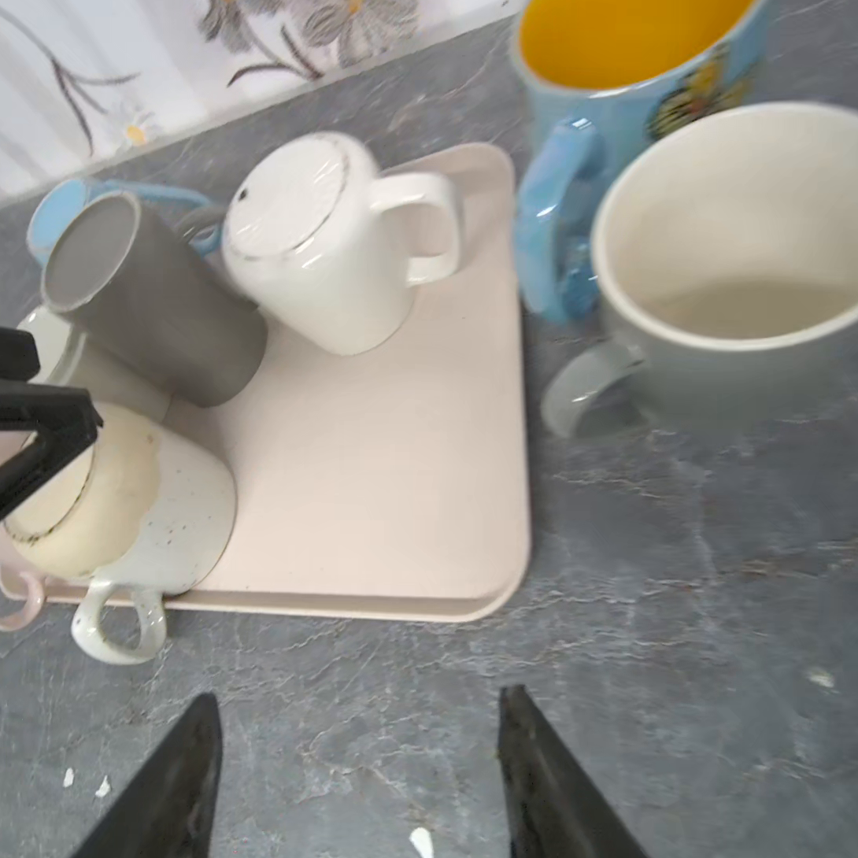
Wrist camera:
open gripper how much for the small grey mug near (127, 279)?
7.2 centimetres
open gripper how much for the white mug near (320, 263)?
10.5 centimetres
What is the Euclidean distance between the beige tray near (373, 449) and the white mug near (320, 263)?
10.1 centimetres
